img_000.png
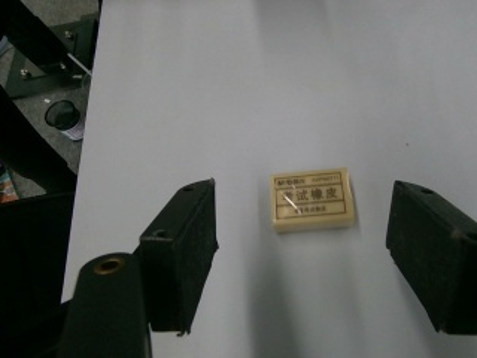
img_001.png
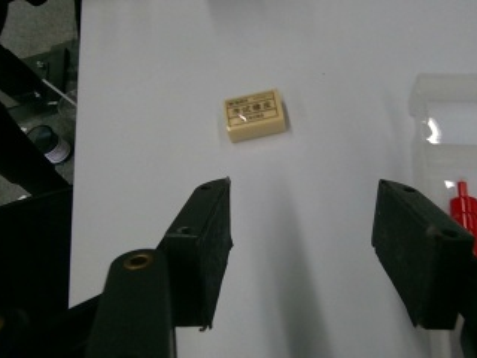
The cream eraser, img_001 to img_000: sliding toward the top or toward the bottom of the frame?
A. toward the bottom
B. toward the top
A. toward the bottom
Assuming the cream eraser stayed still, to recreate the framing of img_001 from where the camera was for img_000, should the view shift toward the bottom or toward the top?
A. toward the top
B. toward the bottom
B. toward the bottom
